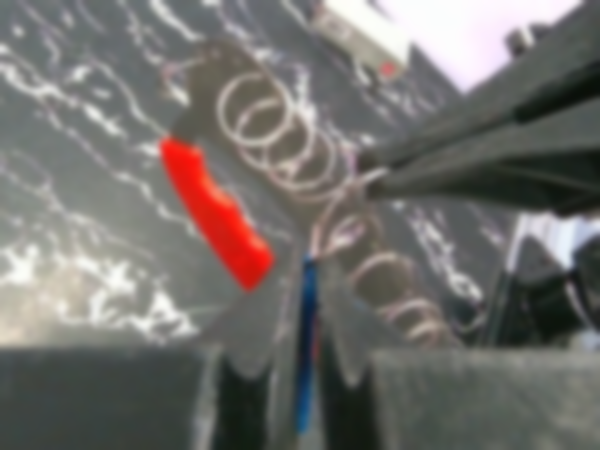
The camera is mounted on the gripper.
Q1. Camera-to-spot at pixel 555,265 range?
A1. Around 23.2 inches.

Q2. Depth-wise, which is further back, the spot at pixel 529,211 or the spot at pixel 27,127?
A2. The more distant is the spot at pixel 27,127.

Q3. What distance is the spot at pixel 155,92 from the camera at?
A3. It's 15.4 inches away.

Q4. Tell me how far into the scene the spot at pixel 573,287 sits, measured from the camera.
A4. Close to 18.6 inches.

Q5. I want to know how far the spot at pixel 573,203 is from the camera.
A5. Looks like 7.0 inches.

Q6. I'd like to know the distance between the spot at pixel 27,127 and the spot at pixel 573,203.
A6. It comes to 12.4 inches.

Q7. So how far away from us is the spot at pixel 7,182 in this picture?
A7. I'd estimate 12.0 inches.

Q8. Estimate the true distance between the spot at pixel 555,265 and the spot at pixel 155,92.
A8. The distance is about 19.0 inches.

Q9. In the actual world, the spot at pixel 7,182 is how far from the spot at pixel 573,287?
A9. I get 18.6 inches.

